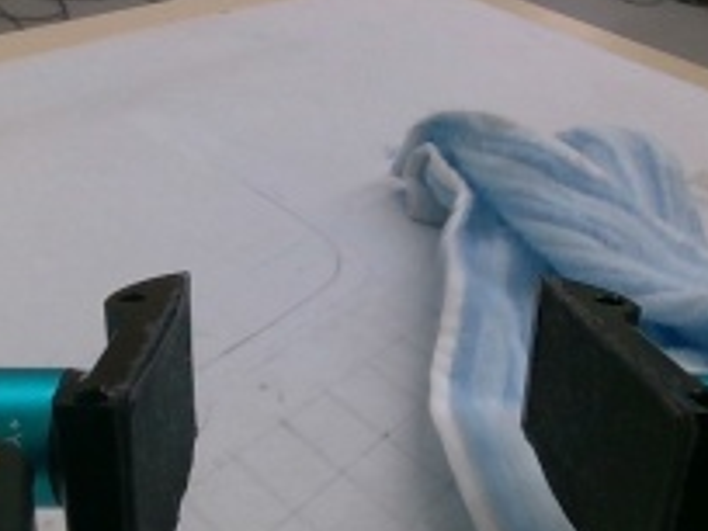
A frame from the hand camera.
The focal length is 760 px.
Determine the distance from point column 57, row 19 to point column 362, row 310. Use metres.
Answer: about 2.083 metres
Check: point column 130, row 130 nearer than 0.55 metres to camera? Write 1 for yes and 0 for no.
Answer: 1
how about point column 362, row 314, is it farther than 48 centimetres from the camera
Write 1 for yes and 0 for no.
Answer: 0
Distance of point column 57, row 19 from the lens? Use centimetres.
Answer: about 205.0 centimetres
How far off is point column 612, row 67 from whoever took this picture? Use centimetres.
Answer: about 51.4 centimetres
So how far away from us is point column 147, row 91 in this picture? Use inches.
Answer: about 14.9 inches
